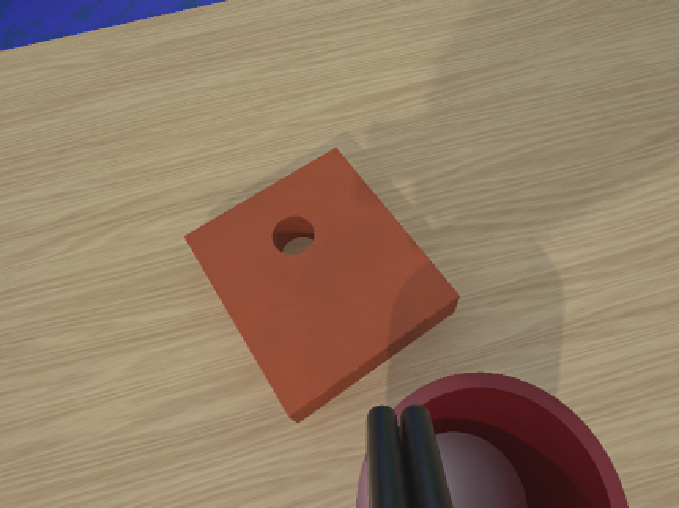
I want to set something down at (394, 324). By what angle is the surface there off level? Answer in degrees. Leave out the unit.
0
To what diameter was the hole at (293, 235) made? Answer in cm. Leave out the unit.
1.9
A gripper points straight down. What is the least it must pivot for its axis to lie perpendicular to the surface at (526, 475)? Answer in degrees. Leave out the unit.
82
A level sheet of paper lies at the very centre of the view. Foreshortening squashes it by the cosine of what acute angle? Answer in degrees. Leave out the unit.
25
